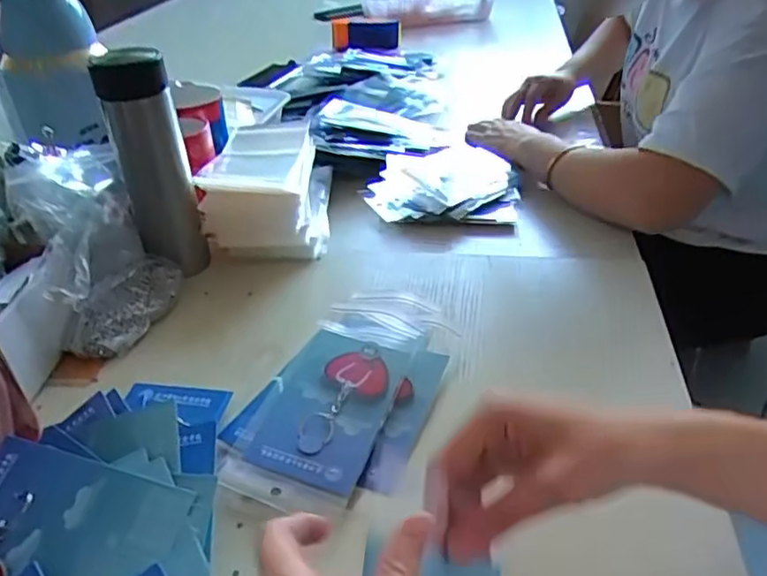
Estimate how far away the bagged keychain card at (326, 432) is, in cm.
48.0
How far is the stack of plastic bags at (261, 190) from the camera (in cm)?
75.5
